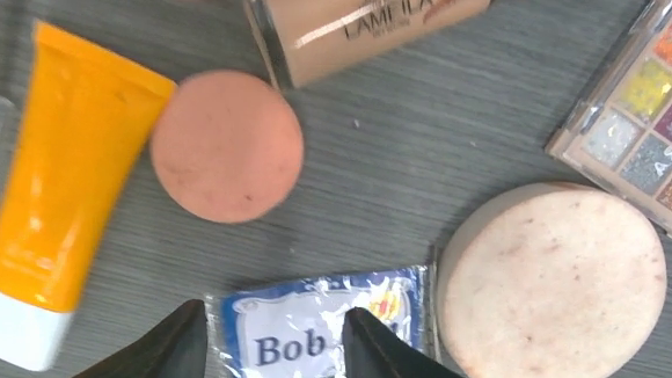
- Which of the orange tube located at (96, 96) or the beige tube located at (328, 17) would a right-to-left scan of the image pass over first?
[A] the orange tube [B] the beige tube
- B
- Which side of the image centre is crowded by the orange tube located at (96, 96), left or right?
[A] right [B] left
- B
